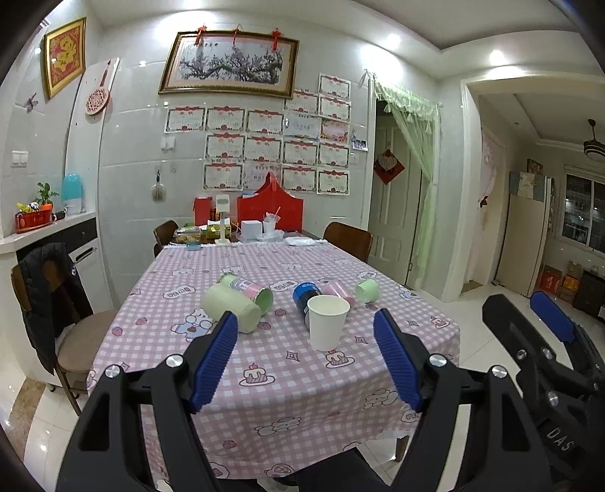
Depth of the white paper cup near (327, 322) from the viewer?
1. 37.3 cm
2. 54.7 cm
3. 80.2 cm
4. 25.5 cm
1

I need the actual distance from the white paper cup near (327, 322) to the spot at pixel (127, 339), not the on-screen one.
1. 24.8 cm
2. 39.0 cm
2

Estimate the camera's range to the pink checked tablecloth near (272, 378).
1. 32.5 cm
2. 15.2 cm
3. 7.1 cm
1

need distance the spot at pixel (329, 268) to the pink checked tablecloth near (272, 378)
1. 56.2 cm
2. 27.8 cm
1

Work out how far the spot at pixel (259, 125) is from the camera's viewpoint.
1. 86.9 cm
2. 142.4 cm
3. 233.2 cm
2

What's the length of the vector from the spot at pixel (259, 125) to the spot at pixel (388, 140)?
1. 164.9 cm
2. 101.2 cm
3. 62.1 cm
1

